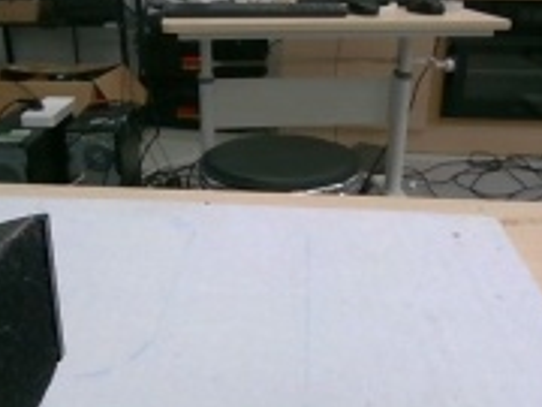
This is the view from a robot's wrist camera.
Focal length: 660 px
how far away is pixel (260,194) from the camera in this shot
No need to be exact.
53 cm.
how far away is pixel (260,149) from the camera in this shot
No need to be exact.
135 cm.
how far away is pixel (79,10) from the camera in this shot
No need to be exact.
301 cm.
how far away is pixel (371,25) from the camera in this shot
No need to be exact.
150 cm.
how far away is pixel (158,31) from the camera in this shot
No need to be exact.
289 cm.
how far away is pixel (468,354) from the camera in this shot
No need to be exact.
30 cm.
